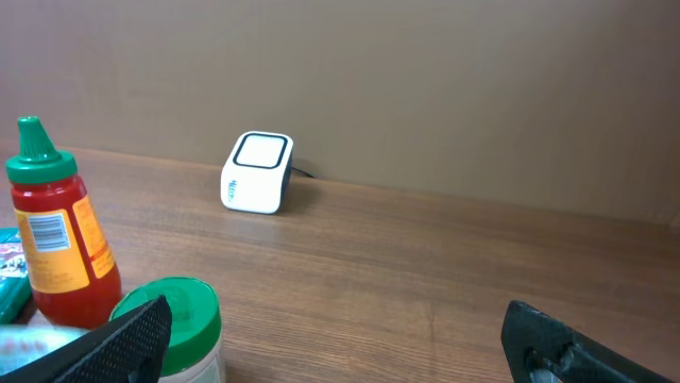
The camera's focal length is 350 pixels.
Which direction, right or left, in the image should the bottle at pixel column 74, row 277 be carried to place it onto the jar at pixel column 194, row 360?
Right.
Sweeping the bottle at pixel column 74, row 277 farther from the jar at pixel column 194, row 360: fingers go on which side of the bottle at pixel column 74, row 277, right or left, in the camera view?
Right.
